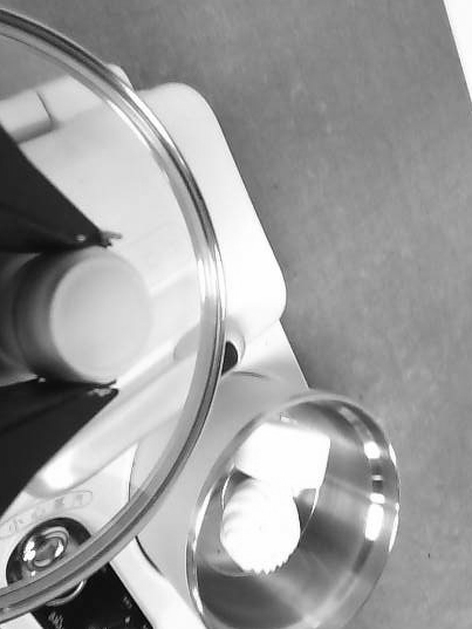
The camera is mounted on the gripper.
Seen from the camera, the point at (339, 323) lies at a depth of 51.0 cm.
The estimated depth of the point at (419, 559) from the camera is 60.2 cm.
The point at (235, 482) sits 36.1 cm from the camera.
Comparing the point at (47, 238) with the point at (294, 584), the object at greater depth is the point at (294, 584).
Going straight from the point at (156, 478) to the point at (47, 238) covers 10.8 cm.
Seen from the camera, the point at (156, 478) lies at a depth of 17.6 cm.
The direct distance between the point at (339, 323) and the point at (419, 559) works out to 30.1 cm.
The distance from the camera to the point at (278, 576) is 36.8 cm.
